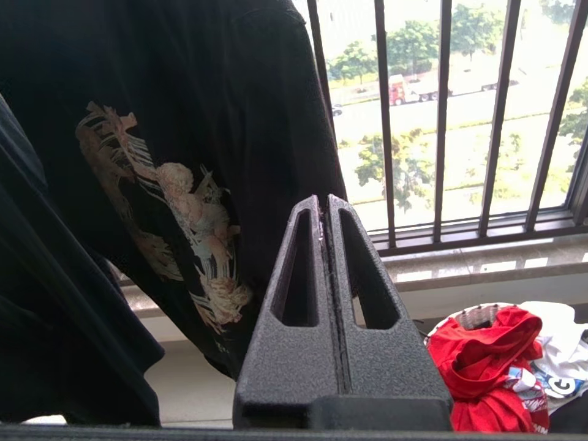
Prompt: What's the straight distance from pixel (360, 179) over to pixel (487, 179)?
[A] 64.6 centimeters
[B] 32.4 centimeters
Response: B

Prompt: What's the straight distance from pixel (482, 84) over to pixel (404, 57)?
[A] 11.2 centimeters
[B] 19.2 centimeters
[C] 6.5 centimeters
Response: B

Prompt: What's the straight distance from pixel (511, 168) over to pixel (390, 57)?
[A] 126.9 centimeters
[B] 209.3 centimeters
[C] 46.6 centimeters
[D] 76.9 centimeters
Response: C

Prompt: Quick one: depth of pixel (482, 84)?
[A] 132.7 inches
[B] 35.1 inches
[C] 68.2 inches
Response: B

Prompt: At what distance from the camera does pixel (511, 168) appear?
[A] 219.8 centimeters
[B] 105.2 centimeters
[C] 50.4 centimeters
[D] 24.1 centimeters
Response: B

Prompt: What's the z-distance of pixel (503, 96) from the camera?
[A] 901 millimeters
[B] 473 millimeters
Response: A

